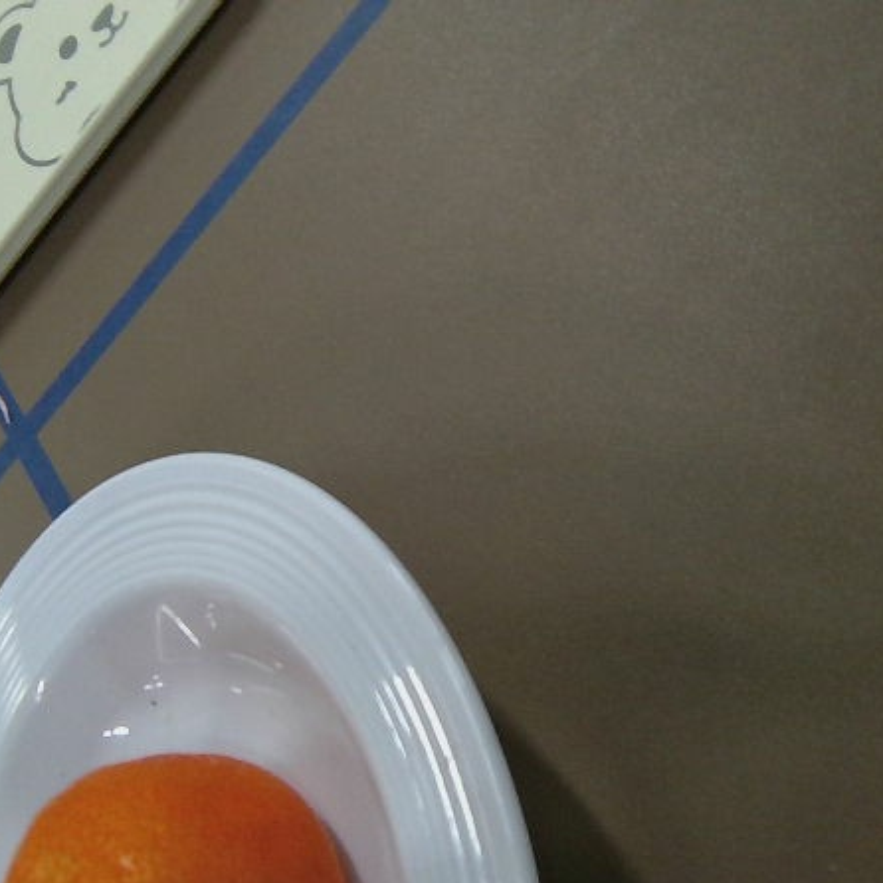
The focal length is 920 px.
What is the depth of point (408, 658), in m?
0.15
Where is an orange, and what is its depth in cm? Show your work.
Pixel: (165, 852)
Opposite edges: (18, 852), (337, 852)
Size in pixels = 337 − 18 = 319 px
True size ≈ 6.1 cm
Depth = focal length × true size / size in pixels = 920 × 6.1 / 319 = 17.6 cm
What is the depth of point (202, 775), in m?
0.18
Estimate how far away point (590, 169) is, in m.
0.23
